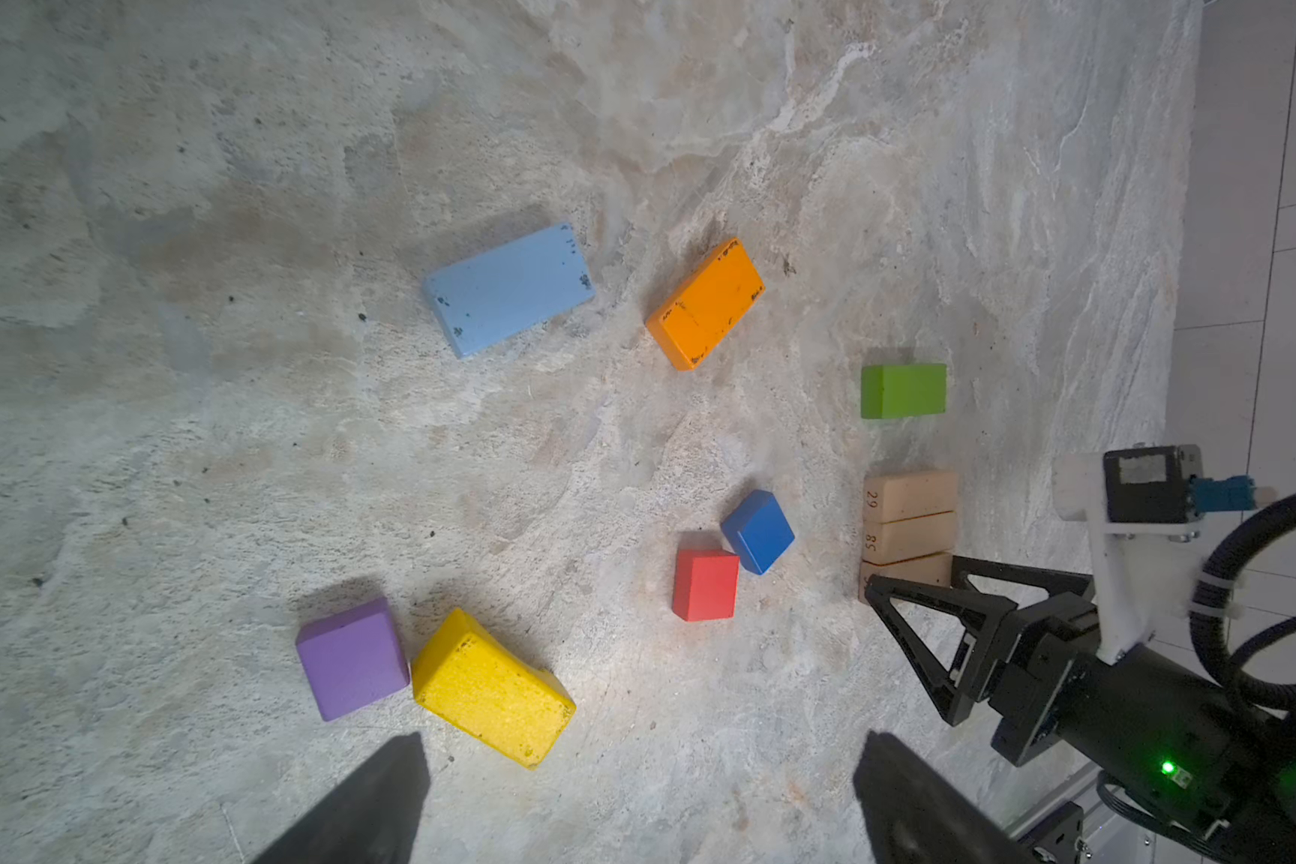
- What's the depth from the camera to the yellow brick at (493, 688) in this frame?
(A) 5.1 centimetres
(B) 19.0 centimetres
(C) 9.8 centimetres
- B
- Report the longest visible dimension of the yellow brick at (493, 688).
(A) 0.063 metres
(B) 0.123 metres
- A
